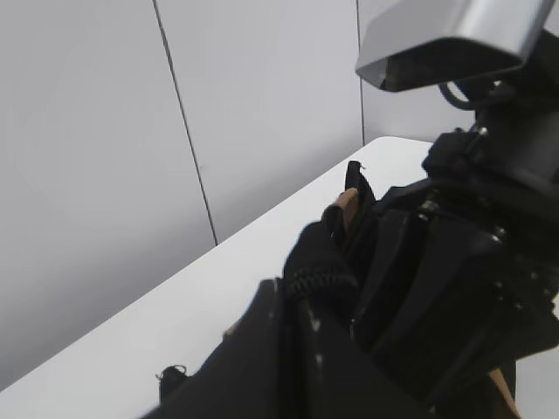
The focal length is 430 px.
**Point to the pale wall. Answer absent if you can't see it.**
x=105, y=130

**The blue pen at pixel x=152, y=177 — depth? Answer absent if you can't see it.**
absent

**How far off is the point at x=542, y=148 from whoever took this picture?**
17.6 cm

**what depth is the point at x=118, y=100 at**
55.0 cm

